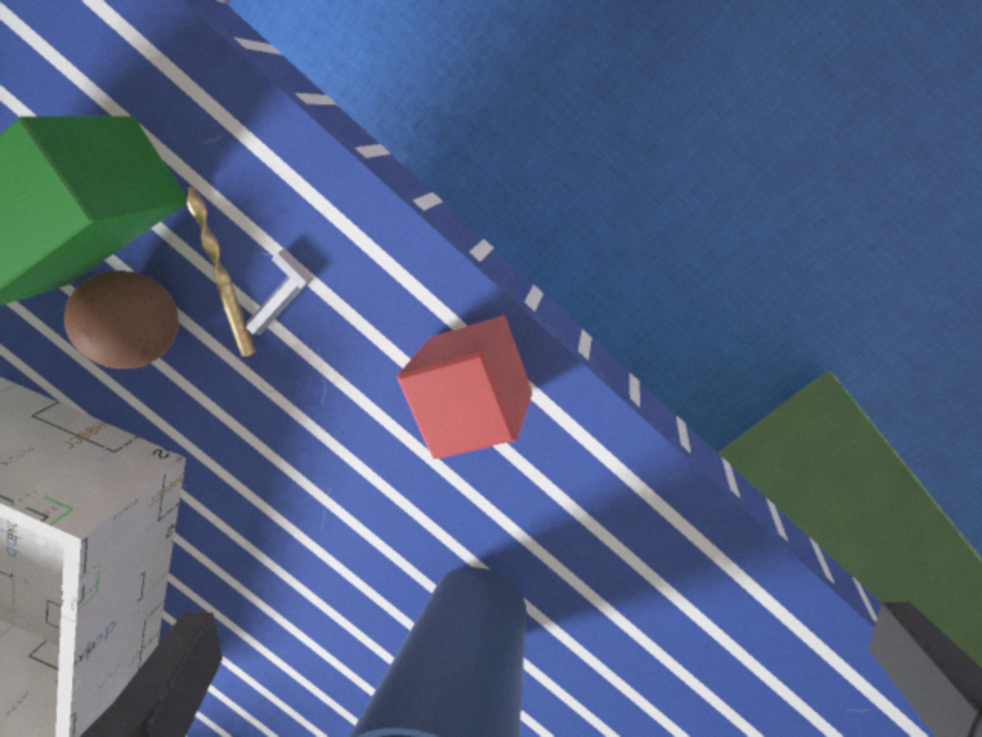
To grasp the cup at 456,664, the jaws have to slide left.
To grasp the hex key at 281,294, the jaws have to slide left.
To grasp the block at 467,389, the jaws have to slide left.
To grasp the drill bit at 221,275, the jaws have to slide left.
